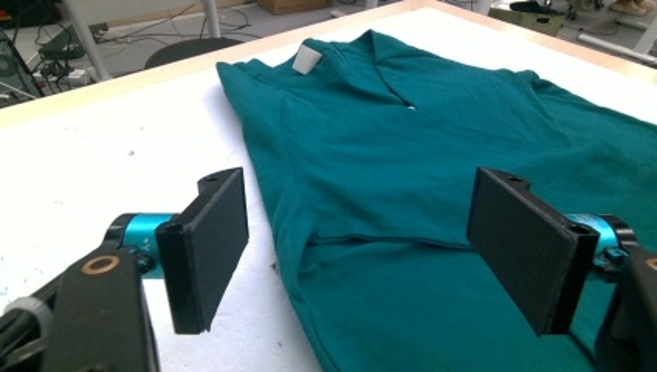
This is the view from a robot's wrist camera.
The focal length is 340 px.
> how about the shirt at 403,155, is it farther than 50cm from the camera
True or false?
False
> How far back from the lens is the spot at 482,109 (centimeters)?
31.2cm
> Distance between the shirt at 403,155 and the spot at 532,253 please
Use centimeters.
19.3cm
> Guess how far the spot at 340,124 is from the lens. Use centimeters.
28.5cm
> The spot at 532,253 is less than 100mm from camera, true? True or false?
True
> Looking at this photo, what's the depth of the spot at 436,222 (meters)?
0.220m
